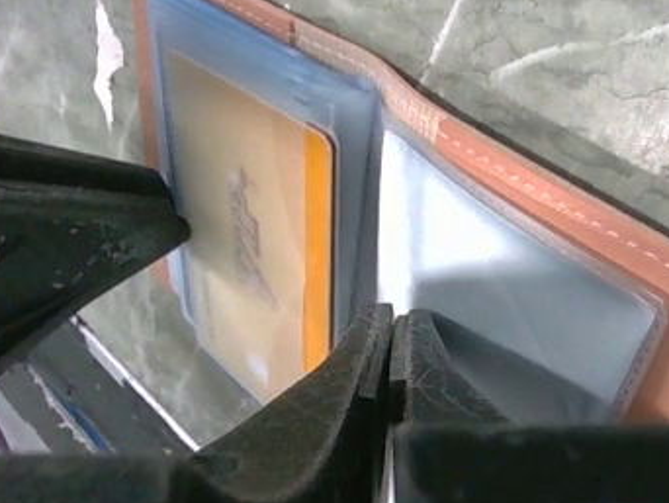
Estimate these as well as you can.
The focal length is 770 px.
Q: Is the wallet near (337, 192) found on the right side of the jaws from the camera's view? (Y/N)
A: N.
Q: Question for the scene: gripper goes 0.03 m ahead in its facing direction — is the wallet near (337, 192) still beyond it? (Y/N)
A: N.
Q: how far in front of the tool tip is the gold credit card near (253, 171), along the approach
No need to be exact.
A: 4 cm.
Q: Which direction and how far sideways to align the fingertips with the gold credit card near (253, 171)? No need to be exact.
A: Left: 4 cm.
